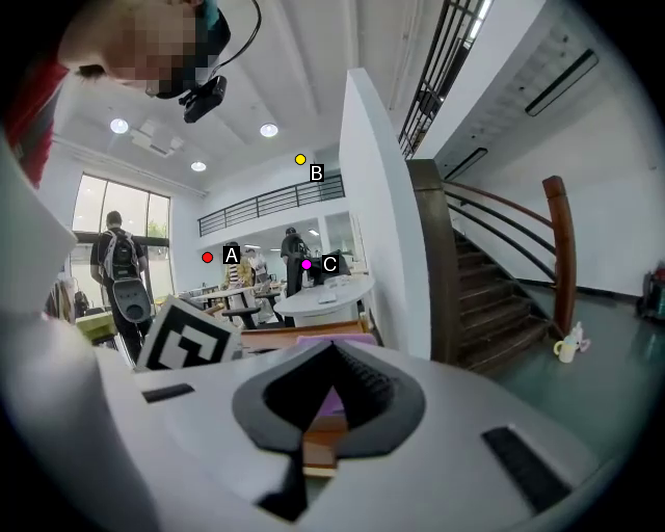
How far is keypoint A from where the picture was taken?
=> 4.58 meters, roughly.
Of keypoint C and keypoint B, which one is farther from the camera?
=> The farther one is keypoint B.
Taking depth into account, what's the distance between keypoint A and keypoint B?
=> Somewhere around 4.53 meters.
